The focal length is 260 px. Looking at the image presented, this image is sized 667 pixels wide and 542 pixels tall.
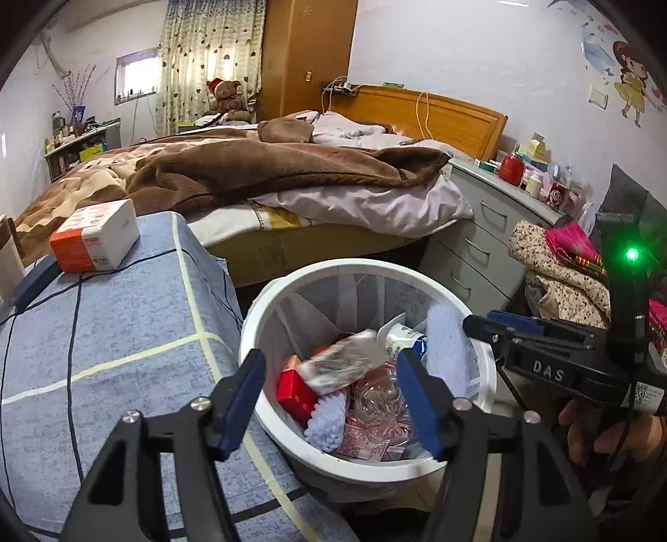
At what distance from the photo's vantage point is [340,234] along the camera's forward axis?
68.9 centimetres

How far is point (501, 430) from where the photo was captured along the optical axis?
0.202 feet

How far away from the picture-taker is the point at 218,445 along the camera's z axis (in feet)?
0.20

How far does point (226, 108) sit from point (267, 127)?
5.091ft

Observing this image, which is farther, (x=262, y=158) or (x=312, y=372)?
(x=262, y=158)

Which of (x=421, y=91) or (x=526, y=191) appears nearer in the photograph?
(x=526, y=191)

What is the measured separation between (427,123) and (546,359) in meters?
1.36

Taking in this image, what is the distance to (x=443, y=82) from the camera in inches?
37.63

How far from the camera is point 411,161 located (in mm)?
756

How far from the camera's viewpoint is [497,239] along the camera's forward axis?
0.64 m

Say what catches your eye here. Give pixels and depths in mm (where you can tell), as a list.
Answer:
- bed [250, 175]: 579 mm
- white trash bin [267, 300]: 241 mm
- clear plastic bottle [379, 400]
- crumpled wrapper [338, 365]: 242 mm
- carton [407, 336]: 287 mm
- red box [294, 392]: 224 mm

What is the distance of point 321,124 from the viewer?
1333 millimetres

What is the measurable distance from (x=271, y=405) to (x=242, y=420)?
9.4 cm

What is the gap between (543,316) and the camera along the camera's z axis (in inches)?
14.87

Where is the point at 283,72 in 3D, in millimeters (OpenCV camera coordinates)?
(-348, -1603, 1383)

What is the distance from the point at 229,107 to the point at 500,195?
2.34 meters

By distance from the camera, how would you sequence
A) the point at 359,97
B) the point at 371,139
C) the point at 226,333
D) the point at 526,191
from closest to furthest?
the point at 226,333 → the point at 526,191 → the point at 371,139 → the point at 359,97

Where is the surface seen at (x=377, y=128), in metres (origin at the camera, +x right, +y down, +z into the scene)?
(0.272, -0.908, 1.243)
